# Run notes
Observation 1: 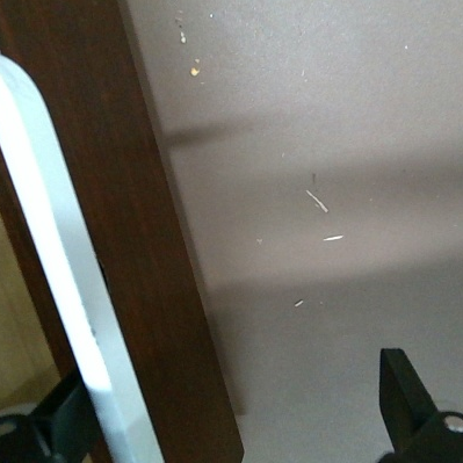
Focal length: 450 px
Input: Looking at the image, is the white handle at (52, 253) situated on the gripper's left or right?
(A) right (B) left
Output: (B) left
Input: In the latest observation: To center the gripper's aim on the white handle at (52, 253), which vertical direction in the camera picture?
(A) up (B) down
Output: (A) up
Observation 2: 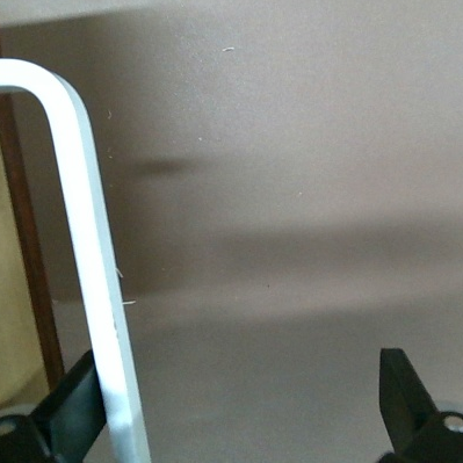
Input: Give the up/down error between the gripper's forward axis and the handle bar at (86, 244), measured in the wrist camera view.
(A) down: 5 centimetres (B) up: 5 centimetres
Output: (B) up: 5 centimetres
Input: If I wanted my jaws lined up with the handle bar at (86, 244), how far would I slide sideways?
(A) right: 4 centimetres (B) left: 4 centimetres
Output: (B) left: 4 centimetres
